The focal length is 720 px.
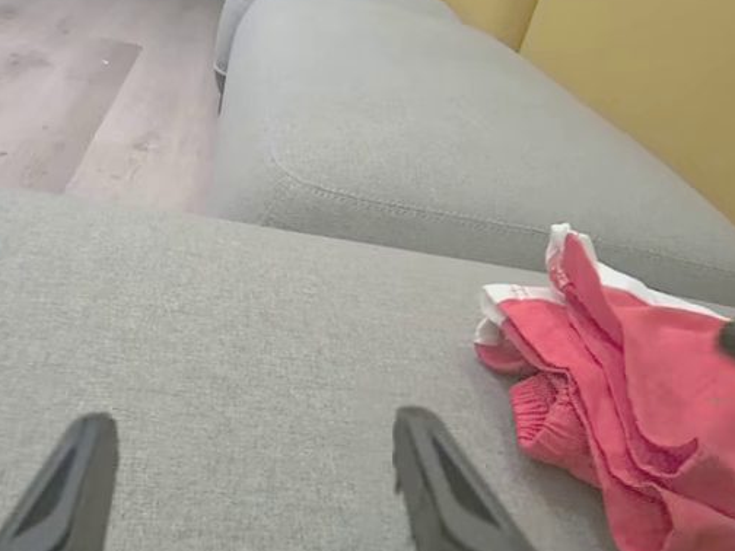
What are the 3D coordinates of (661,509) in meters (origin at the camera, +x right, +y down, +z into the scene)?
(0.099, 0.080, 0.250)

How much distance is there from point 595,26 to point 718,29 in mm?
364

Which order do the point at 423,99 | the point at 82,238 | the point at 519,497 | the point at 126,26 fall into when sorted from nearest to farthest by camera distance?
the point at 519,497 → the point at 82,238 → the point at 423,99 → the point at 126,26

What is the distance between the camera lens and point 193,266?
1.228 feet

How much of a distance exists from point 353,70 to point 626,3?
0.611 meters

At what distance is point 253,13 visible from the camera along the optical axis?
1.427 m

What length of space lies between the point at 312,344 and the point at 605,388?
0.411 ft

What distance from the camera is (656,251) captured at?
2.458 ft

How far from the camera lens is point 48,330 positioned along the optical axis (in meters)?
0.289

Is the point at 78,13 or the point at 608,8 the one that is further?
the point at 78,13

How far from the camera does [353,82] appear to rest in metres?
0.904

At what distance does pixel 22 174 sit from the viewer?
4.189ft

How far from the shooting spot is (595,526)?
27.4cm

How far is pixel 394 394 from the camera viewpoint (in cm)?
31.2

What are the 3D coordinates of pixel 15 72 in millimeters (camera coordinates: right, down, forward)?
(-897, -526, 1780)

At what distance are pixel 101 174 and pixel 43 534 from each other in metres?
1.404

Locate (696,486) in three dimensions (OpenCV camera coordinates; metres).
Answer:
(0.108, 0.070, 0.246)

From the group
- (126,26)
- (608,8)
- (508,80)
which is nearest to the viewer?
(508,80)

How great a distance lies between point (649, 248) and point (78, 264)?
57.7 cm

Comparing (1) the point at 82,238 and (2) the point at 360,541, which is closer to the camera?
(2) the point at 360,541

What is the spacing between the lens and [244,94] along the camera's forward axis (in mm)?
974

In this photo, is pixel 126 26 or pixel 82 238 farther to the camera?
pixel 126 26

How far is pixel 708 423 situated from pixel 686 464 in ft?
0.171
